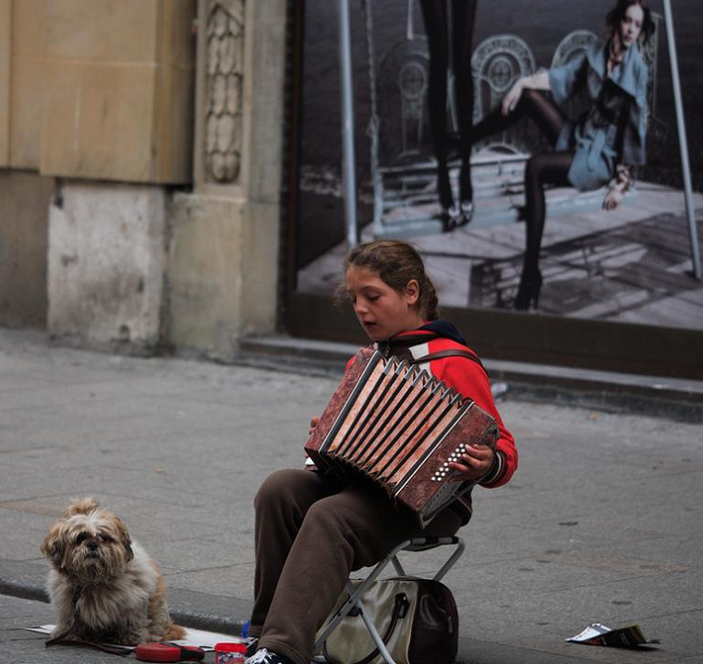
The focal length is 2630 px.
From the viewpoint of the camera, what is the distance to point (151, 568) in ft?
30.0

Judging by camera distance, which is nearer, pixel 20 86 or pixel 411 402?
pixel 411 402

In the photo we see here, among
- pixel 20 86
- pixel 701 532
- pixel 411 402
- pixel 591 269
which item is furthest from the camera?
pixel 20 86

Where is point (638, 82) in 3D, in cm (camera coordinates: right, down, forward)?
(192, -167, 1759)

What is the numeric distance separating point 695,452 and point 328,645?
704cm

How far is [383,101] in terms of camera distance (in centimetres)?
1971

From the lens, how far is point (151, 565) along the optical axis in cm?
918

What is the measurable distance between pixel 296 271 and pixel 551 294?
2.93m

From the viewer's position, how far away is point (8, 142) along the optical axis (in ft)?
75.1

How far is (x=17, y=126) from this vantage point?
22.9 m

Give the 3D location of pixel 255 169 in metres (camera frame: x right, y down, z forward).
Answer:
(-0.74, -1.25, 20.27)

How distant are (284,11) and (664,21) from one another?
3.89 m

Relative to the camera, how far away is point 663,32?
56.8 feet

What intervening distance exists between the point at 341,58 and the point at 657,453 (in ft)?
18.9

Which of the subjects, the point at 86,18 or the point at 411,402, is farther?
the point at 86,18

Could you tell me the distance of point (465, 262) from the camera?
19.0 m

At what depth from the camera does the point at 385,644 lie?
27.8 feet

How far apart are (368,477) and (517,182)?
10467 mm

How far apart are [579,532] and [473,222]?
7.17 meters

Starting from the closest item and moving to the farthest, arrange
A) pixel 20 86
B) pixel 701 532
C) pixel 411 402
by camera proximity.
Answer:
pixel 411 402 → pixel 701 532 → pixel 20 86

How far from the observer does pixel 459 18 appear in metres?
19.0

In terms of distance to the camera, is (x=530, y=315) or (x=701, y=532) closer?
(x=701, y=532)

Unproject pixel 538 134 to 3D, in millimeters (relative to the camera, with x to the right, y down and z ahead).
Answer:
(1305, -1382, 18381)
